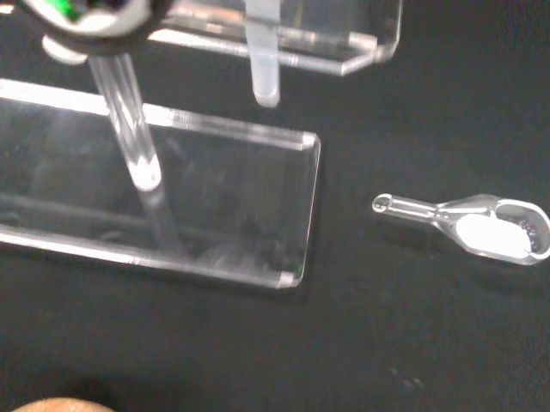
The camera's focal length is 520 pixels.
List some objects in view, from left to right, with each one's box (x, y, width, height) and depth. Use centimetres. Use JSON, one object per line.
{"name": "clear acrylic stand", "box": [0, 79, 320, 209], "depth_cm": 31.2}
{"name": "clear acrylic stand", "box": [150, 0, 253, 107], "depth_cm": 13.5}
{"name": "clear glass scoop", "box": [372, 194, 178, 71], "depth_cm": 31.5}

